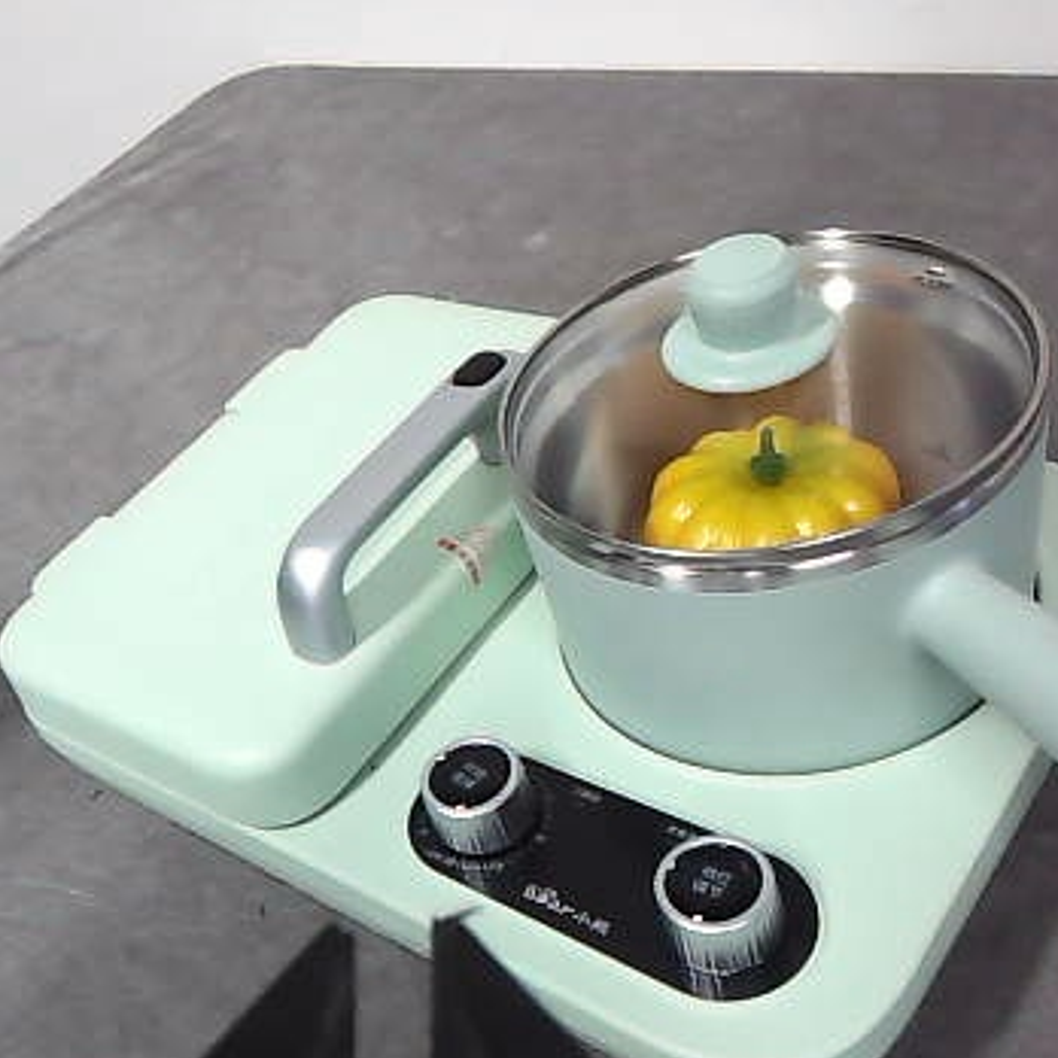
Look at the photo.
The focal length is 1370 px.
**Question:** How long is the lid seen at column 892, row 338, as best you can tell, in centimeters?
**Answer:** Roughly 15.2cm.

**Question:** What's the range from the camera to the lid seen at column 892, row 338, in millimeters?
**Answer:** Roughly 427mm.

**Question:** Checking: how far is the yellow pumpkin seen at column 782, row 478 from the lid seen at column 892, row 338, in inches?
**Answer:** Roughly 2.1in.

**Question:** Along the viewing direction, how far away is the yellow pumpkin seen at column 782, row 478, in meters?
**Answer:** Roughly 0.431m.

